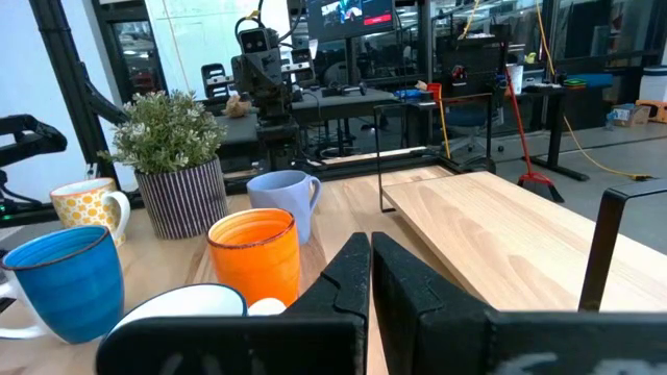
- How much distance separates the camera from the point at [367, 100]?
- Close to 1.009 m.
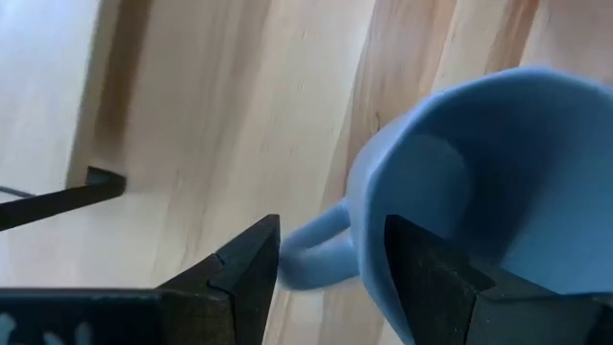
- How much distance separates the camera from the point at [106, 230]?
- Close to 0.184 m.
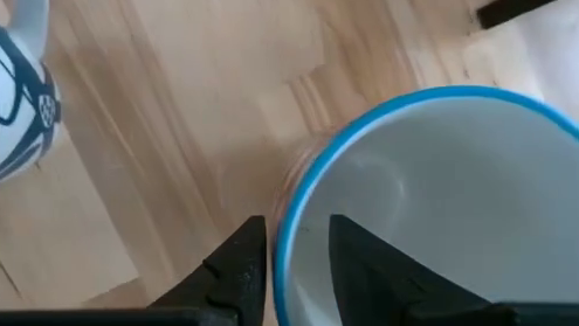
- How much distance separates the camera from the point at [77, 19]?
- Close to 0.171 m.
